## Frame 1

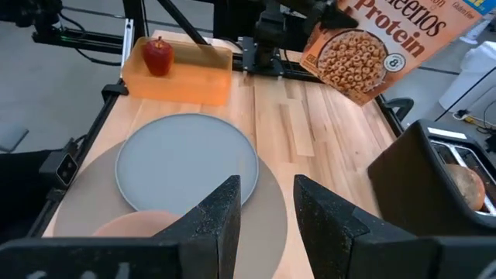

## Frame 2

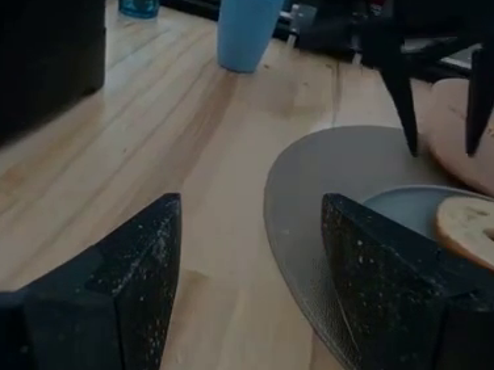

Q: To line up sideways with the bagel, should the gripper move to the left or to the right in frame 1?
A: right
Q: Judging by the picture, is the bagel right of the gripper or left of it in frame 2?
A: right
